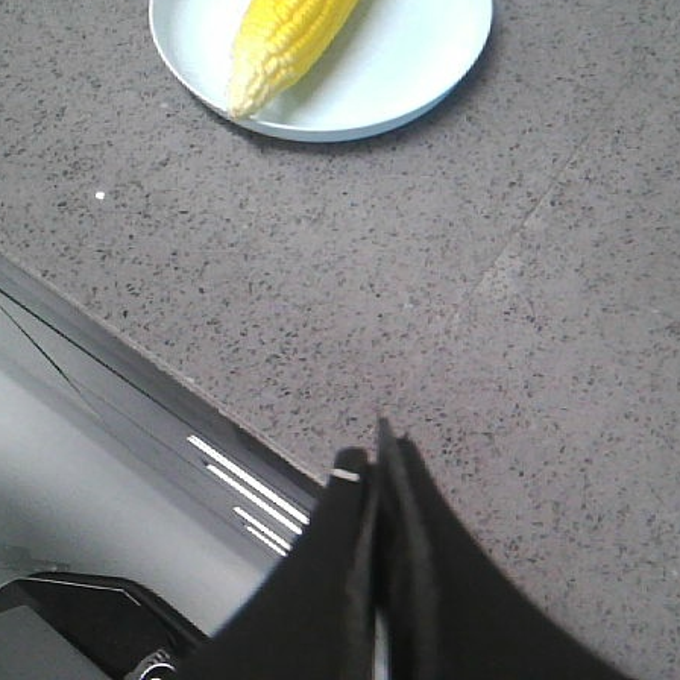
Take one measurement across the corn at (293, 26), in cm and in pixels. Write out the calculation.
Actual size: about 4.2 cm
Endpoints: (251, 2), (326, 45)
Size in pixels = sqrt((326 - 251)^2 + (45 - 2)^2) = 86 px
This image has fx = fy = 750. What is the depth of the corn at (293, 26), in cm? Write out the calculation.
Depth = focal length * actual size / size in pixels = 750 * 4.2 / 86 = 36.6 cm
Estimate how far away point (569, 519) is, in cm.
29.7
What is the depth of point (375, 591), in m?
0.086
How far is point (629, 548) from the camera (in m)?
0.293
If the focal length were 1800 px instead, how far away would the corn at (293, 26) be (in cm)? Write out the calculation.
Depth = focal length * actual size / size in pixels = 1800 * 4.2 / 86 = 87.9 cm
